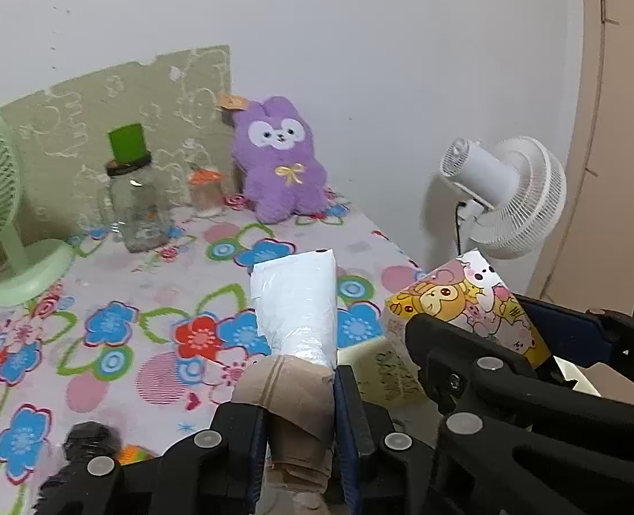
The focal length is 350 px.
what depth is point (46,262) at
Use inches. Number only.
17.2
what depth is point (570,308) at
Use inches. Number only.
40.0
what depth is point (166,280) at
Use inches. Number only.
16.9
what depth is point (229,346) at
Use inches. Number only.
13.3
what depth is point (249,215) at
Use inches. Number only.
22.4
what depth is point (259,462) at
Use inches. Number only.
2.9
